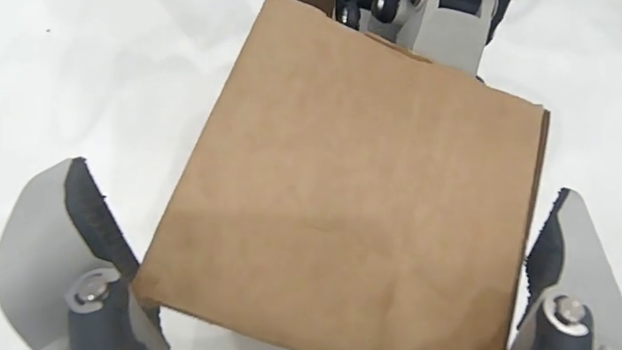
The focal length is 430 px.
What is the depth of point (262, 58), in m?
0.11
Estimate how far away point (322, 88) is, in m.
0.11
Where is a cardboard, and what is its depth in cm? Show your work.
Location: (350, 212)
Edges: (212, 110), (529, 225)
Size in pixels = sqrt((529 - 212)^2 + (225 - 110)^2) = 337 px
Real size ≈ 8.3 cm
Depth = focal length * real size / size in pixels = 430 * 8.3 / 337 = 10.6 cm
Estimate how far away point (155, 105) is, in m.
0.18
